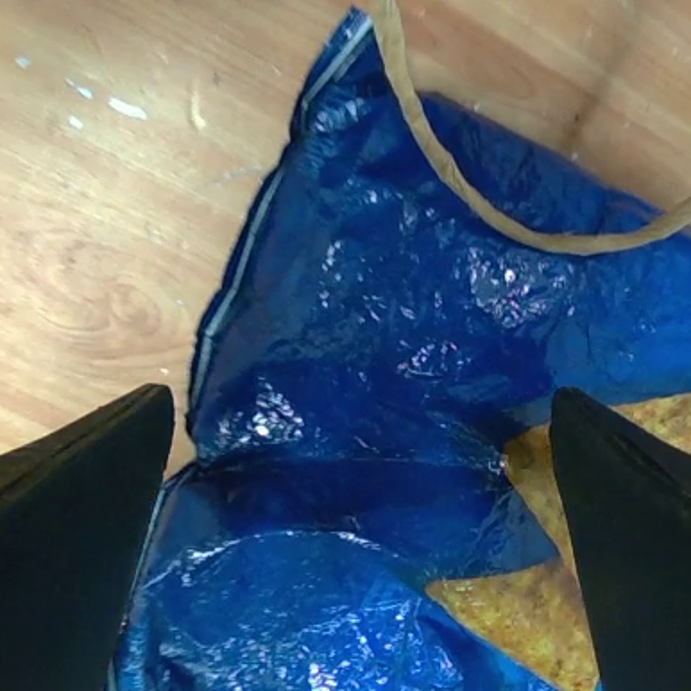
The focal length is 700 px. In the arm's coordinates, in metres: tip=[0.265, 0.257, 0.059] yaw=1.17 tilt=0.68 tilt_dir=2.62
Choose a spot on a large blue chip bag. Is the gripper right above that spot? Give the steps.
Large blue chip bag: at (383, 341)
Spot straight below the gripper: (358, 402)
Gap right in the picture ≈ 0.006 m
Gap up in the picture ≈ 0.013 m
Picture right, in the arm's axes = (cos(yaw), sin(yaw)) = (cos(1.17), sin(1.17)) = (0.390, 0.921)
Picture up, in the arm's axes = (-sin(yaw), cos(yaw)) = (-0.921, 0.390)
Move = gap right * picture right + gap up * picture up = 0.006 * (0.390, 0.921) + 0.013 * (-0.921, 0.390) = (-0.010, 0.011) m
New position = tip + move = (0.265, 0.257) + (-0.010, 0.011) = (0.255, 0.268) m
Distance to move = sqrt((-0.010)^2 + 0.011^2) = 0.015 m
Lined up (within 0.02 m)? 0.015 < 0.02, so yes
